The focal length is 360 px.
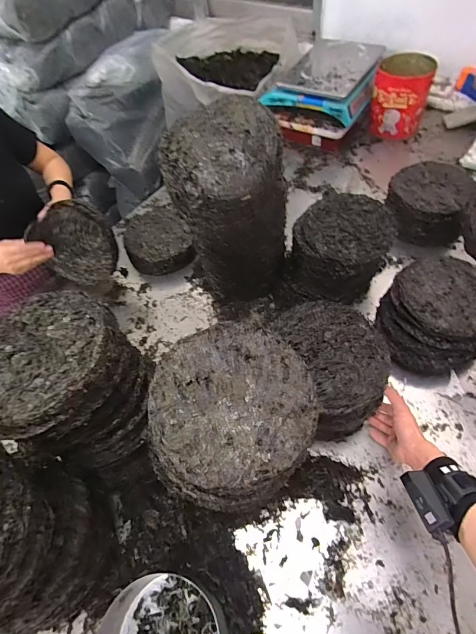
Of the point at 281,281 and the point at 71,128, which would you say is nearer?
the point at 281,281

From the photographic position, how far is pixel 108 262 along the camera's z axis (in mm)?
857

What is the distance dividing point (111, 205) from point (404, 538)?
6.655 ft

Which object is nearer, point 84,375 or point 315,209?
point 84,375

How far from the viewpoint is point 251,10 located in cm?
154.2

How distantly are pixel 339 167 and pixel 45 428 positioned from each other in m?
1.103

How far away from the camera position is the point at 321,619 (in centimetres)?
54.9

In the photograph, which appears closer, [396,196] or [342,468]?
[342,468]

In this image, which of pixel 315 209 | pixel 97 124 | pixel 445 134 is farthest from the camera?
pixel 97 124

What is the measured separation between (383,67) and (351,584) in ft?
4.475

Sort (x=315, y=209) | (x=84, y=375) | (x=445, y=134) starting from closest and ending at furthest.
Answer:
(x=84, y=375) < (x=315, y=209) < (x=445, y=134)

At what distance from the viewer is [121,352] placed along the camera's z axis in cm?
51.6

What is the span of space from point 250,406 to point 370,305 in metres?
0.532

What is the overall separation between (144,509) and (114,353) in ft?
1.091

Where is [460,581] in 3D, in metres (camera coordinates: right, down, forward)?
(0.341, 0.404, 0.548)

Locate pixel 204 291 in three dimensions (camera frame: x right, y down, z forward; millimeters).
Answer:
(-87, -67, 930)

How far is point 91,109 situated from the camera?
152.4cm

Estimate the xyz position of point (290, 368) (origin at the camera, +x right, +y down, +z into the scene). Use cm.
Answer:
(6.7, 6.5, 45.7)

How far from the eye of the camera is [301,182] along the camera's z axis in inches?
44.31

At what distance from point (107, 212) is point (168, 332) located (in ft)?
4.870

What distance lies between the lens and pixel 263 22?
1543 millimetres

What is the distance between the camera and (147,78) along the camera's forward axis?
1.672 metres

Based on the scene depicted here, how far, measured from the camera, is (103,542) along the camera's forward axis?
22.38 inches
